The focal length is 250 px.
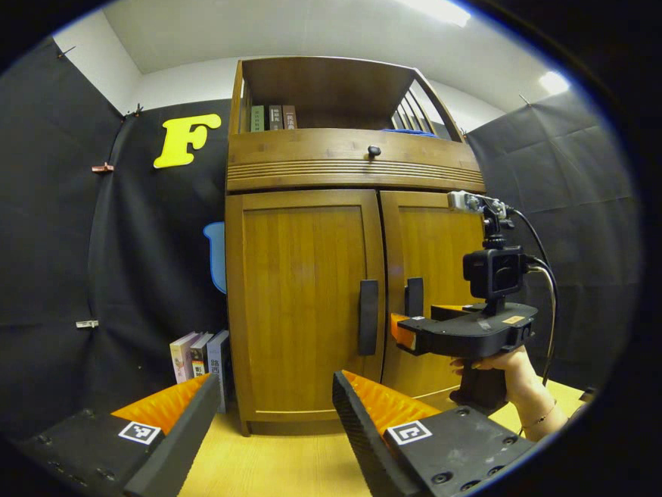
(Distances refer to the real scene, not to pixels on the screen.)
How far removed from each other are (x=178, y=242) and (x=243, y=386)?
2.025 ft

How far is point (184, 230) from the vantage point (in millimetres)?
732

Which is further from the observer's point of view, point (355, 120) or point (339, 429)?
point (355, 120)

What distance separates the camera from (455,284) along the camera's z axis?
0.430 meters

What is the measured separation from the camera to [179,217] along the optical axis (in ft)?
2.399

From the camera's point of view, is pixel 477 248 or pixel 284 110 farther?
pixel 284 110

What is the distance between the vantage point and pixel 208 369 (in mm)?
463

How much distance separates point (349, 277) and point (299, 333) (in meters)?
0.134

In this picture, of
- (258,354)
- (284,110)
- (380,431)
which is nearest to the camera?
(380,431)

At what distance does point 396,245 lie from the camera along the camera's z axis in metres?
0.413

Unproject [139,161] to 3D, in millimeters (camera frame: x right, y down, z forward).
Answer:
(-741, -423, 693)

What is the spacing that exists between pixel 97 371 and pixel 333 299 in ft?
3.252

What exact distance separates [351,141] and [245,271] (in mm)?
338

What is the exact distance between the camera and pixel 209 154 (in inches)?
30.55

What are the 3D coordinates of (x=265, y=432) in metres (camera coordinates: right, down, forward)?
(-0.105, 0.435, 0.352)

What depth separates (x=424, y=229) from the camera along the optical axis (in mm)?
427

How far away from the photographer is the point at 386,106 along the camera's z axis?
77.6 cm

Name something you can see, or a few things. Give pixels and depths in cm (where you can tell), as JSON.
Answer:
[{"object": "light wooden floor", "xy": [277, 476]}, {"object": "dark vertical handle", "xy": [368, 317], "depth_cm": 37.6}, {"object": "shoe cabinet", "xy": [352, 242], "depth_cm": 40.8}]
